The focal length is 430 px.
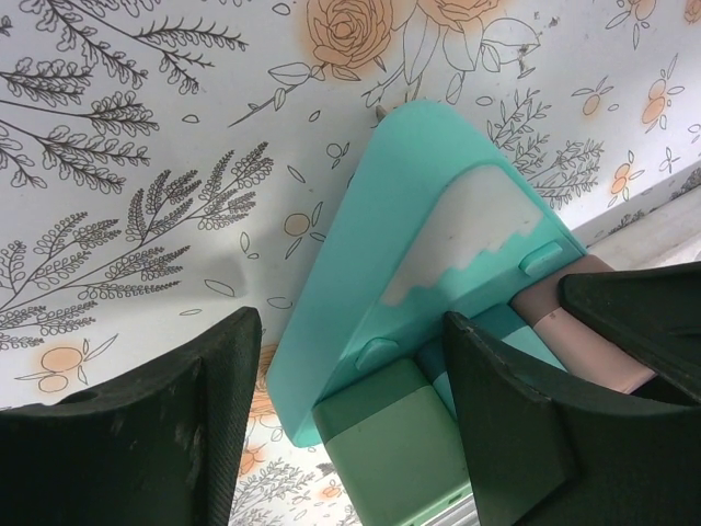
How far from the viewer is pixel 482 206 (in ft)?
0.375

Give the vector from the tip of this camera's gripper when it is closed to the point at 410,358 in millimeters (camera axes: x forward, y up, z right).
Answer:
(1, -14, 21)

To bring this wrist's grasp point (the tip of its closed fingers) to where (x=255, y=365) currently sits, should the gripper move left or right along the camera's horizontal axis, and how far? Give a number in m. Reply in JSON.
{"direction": "left", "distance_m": 0.031}

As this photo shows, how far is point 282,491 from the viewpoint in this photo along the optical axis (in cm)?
24.3

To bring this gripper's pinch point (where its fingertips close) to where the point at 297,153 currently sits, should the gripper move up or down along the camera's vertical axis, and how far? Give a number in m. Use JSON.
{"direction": "up", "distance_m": 0.054}

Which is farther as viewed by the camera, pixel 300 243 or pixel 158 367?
pixel 300 243

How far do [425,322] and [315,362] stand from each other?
0.128 feet

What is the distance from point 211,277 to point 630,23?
183 millimetres

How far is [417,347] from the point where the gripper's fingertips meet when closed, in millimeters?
26

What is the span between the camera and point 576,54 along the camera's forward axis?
0.159m

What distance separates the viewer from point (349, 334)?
131mm

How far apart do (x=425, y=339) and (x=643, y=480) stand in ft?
0.322

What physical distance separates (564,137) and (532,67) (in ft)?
0.132

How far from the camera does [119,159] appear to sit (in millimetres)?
116

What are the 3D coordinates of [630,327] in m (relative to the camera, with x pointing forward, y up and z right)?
(0.138, -0.021, 0.092)

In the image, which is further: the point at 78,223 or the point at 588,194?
the point at 588,194

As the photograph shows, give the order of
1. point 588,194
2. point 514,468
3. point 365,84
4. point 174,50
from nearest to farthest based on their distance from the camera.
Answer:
point 514,468 → point 174,50 → point 365,84 → point 588,194

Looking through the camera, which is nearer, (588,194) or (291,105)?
(291,105)

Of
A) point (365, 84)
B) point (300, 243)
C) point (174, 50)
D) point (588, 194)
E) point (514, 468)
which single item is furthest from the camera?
point (588, 194)

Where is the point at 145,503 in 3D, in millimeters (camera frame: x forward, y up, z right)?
(72, -41, -34)

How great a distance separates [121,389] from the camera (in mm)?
78

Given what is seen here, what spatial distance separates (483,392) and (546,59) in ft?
0.411

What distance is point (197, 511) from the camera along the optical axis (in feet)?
0.298

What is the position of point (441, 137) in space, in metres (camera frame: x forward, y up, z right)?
(0.112, 0.033, 0.025)

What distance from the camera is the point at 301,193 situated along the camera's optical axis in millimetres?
144

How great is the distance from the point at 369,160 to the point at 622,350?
4.10 inches

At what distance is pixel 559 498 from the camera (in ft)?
0.220
